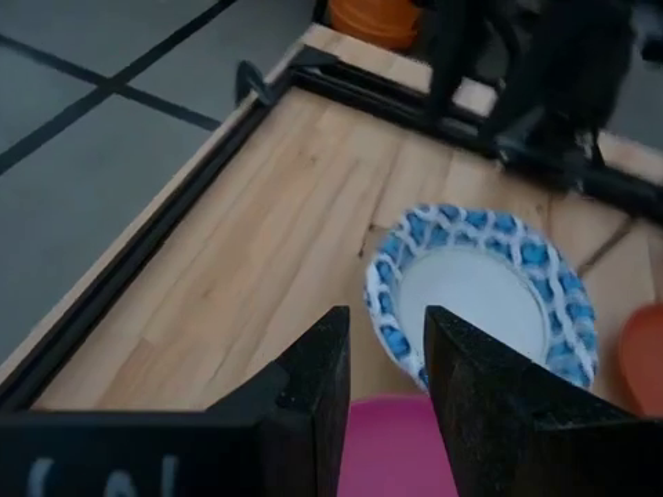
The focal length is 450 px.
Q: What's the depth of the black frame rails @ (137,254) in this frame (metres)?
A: 0.418 metres
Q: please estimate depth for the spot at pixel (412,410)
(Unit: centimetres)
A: 29.3 centimetres
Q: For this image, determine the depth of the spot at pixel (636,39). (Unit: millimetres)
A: 210 millimetres
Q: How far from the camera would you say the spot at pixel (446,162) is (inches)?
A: 23.7 inches
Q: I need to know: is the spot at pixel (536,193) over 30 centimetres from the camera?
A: yes
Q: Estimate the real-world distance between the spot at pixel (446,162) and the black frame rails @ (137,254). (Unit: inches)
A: 15.8 inches
